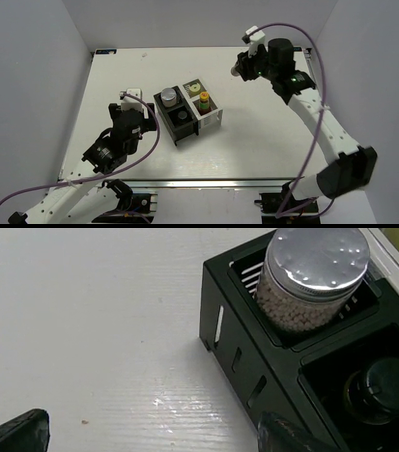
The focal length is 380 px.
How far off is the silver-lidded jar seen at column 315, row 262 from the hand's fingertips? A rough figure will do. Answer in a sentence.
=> The Euclidean distance from the gripper fingertips to the silver-lidded jar seen at column 315, row 262 is 141 millimetres.
